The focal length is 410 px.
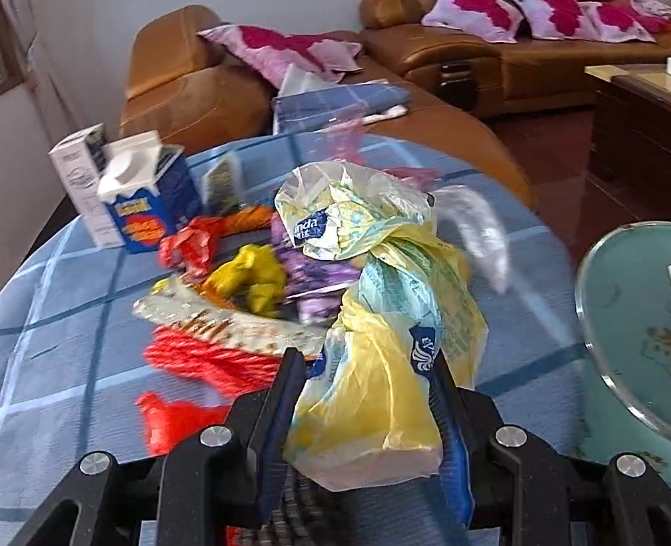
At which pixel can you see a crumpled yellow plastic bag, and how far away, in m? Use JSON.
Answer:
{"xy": [388, 334], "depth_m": 0.099}

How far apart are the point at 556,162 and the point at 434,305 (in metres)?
1.720

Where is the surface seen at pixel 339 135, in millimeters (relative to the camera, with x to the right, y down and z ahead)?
(3, -119, 344)

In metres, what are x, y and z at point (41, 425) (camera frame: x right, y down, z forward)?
(-0.227, 0.118, 0.240)

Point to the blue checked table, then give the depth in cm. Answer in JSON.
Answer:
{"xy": [48, 354], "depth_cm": 30.0}

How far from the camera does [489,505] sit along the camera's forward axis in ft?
0.202

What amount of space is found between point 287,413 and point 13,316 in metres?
0.428

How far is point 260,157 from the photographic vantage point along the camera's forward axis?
1.563ft

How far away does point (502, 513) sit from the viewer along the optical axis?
62 mm

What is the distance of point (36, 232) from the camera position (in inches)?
68.10

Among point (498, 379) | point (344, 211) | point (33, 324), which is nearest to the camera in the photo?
point (344, 211)

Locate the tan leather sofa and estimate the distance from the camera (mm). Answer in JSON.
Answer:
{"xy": [522, 56], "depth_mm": 1595}

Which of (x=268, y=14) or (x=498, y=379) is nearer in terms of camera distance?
(x=498, y=379)

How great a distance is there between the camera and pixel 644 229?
0.923 feet

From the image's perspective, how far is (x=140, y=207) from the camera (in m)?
0.357

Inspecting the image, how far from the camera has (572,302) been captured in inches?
9.23

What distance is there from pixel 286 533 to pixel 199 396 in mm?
130

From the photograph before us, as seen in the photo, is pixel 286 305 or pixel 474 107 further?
pixel 474 107

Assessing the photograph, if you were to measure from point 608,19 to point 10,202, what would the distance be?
11.349 feet

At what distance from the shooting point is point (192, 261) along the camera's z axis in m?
0.338
